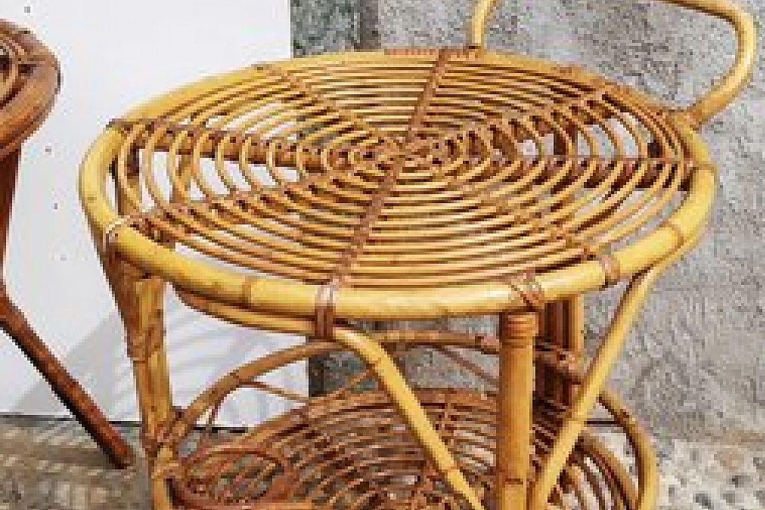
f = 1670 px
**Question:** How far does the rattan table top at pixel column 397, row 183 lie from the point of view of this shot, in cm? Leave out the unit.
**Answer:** 136.7

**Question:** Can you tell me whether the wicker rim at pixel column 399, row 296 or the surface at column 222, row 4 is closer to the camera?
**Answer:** wicker rim at pixel column 399, row 296

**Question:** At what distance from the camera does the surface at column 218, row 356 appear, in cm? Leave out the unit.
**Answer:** 199.1

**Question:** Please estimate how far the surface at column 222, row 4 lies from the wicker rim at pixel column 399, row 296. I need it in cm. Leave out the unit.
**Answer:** 70.9

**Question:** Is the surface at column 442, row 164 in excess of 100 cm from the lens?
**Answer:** Yes.

